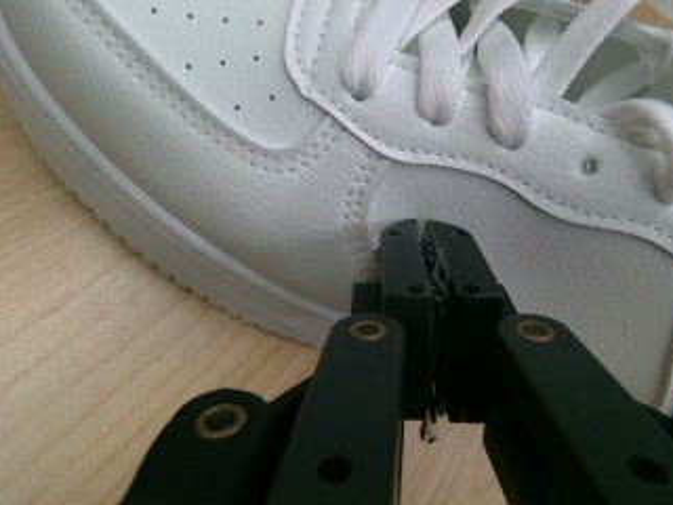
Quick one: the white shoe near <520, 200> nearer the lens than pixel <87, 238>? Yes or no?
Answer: yes
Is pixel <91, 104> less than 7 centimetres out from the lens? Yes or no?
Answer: no
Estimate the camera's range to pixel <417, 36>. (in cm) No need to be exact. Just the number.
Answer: 10
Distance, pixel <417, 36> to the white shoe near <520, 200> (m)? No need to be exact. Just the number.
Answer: 0.04
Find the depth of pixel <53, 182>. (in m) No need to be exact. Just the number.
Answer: 0.13
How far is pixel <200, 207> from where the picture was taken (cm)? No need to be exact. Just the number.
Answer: 11
